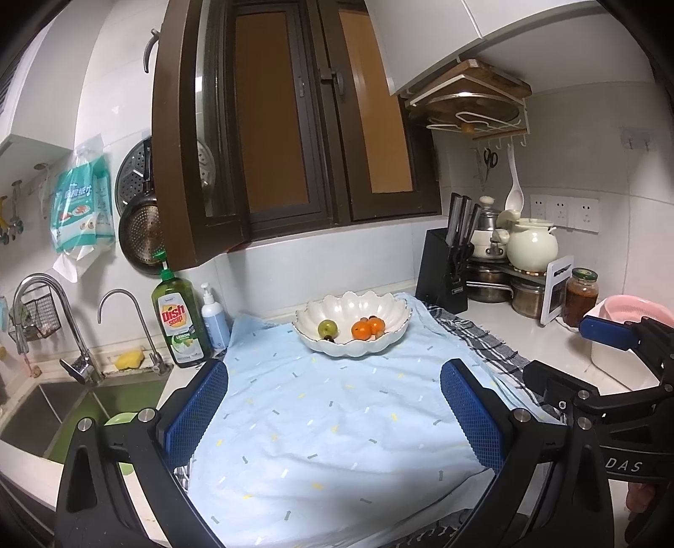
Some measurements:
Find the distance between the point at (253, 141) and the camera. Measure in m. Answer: Roughly 0.715 m.
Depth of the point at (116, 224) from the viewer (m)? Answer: It's about 0.515 m away.
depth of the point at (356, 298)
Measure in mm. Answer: I'd estimate 740 mm.
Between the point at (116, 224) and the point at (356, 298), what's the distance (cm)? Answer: About 73.4 cm apart.
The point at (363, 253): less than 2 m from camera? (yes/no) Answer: yes
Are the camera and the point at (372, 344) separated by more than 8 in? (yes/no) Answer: yes
